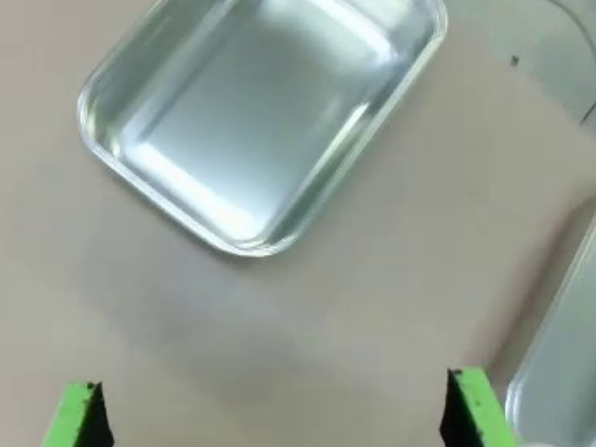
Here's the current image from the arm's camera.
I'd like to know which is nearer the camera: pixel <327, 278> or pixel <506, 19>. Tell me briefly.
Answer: Closer: pixel <327, 278>
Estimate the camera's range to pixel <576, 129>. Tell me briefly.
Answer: Approximately 39.9 centimeters.
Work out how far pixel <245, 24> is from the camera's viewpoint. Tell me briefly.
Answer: I'd say 36.0 centimeters.
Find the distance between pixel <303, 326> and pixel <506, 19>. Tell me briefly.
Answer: I'd say 139.4 centimeters.
